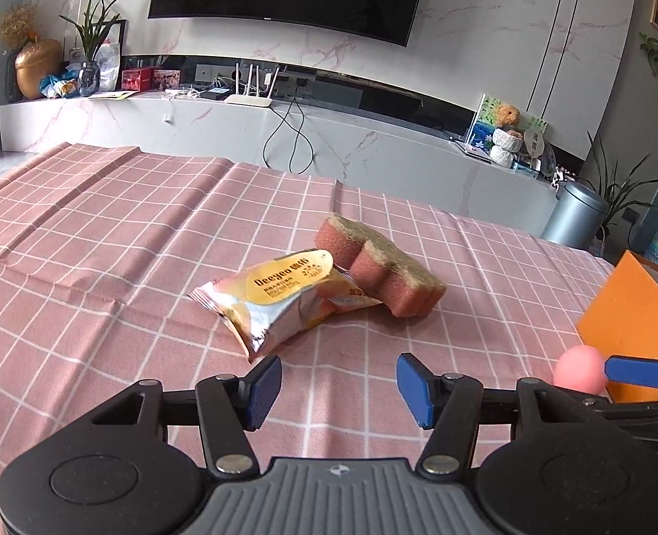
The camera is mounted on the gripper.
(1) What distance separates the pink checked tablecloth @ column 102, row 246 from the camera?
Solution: approx. 29.8 cm
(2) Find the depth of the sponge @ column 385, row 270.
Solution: approx. 27.1 cm
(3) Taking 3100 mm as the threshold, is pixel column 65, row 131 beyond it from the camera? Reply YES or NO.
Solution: NO
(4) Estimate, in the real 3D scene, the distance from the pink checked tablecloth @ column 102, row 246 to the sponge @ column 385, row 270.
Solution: approx. 27.2 cm
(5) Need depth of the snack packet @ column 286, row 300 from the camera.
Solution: approx. 23.6 cm
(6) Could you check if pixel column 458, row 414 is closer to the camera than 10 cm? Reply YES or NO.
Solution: YES
